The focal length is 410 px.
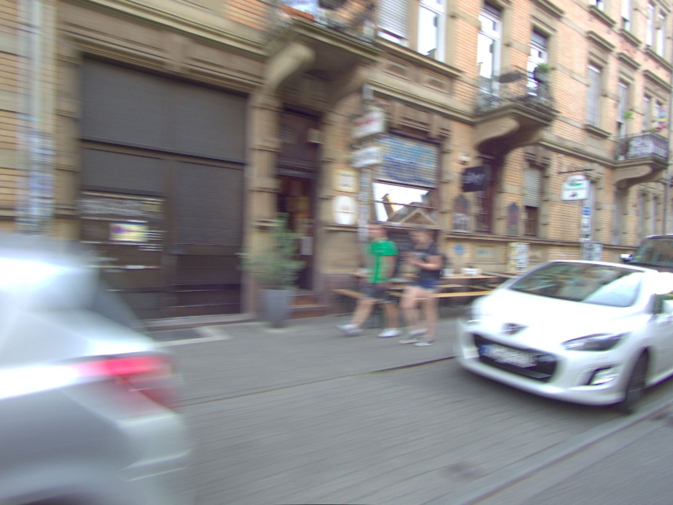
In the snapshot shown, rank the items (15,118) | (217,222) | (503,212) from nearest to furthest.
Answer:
(15,118) → (217,222) → (503,212)

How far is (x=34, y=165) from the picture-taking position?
16.9 feet

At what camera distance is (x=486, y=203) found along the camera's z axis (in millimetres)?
11338

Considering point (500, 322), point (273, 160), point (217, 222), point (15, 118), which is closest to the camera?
point (500, 322)

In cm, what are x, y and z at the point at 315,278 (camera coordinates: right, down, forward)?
(-41, 48, 791)

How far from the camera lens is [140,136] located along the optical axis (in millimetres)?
6008

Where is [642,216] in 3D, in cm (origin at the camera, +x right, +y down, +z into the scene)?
(1234, -139, 1709)

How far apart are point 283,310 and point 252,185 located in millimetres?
2079

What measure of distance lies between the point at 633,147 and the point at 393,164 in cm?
1011

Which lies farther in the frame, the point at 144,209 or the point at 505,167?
the point at 505,167

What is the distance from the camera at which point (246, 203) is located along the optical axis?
23.2ft

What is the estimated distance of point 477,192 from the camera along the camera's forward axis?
11.4 m

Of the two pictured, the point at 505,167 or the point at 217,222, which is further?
the point at 505,167

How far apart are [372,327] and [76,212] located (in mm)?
4600

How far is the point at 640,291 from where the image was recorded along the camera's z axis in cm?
459

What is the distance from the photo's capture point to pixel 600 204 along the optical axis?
1471 cm

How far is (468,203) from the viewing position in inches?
405

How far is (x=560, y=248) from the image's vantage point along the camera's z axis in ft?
43.2

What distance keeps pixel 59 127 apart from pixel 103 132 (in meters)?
0.54

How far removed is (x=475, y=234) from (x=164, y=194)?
7.36 metres

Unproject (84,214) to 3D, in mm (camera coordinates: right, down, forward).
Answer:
(-3535, -508, 5717)

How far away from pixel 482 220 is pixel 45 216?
9.95 m

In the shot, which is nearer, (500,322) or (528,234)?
(500,322)
